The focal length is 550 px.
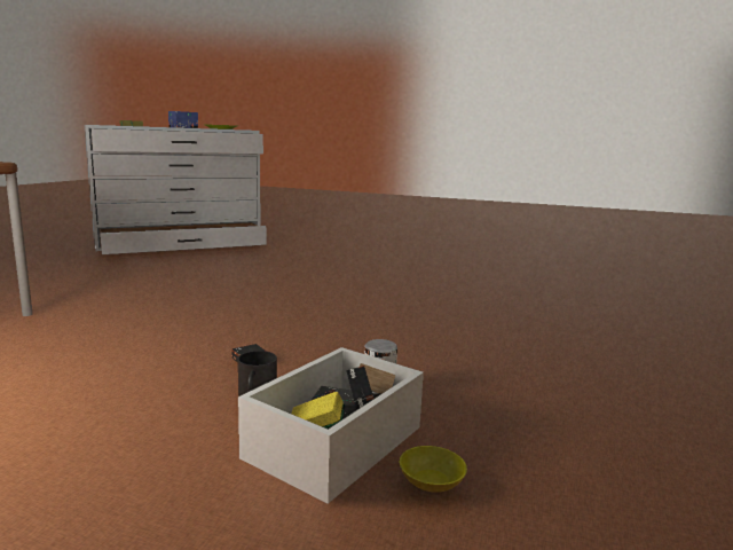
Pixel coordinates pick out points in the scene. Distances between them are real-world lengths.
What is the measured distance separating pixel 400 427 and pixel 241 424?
29.6 centimetres

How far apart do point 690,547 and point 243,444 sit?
0.708 meters

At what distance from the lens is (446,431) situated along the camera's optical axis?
3.586 ft

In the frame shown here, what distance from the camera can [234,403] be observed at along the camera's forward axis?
1162 millimetres

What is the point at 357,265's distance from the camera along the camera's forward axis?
2.472 m

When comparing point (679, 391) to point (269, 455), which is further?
point (679, 391)

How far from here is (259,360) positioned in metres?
1.237

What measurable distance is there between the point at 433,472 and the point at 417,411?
0.152 m

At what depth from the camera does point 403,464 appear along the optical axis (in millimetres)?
934

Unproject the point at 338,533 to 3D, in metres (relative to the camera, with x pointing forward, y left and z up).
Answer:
(0.798, 0.041, -0.378)

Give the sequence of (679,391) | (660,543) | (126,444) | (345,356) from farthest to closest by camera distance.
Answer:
(679,391), (345,356), (126,444), (660,543)

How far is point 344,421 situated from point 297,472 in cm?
11.8

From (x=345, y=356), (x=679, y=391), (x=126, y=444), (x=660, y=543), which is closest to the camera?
(x=660, y=543)

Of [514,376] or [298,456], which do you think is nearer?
[298,456]

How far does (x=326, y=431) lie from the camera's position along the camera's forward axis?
84.3 cm

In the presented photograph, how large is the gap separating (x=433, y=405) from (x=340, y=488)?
0.371 m

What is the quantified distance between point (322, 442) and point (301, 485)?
0.101 m

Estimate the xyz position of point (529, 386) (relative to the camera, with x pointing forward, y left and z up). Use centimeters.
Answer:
(131.1, -38.7, -26.6)

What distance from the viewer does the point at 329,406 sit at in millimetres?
963

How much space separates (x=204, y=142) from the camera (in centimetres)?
254.9

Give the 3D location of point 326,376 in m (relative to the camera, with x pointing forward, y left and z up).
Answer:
(1.131, 0.082, -0.211)

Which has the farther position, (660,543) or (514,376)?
(514,376)

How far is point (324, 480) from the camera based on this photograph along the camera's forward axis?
85.5 cm
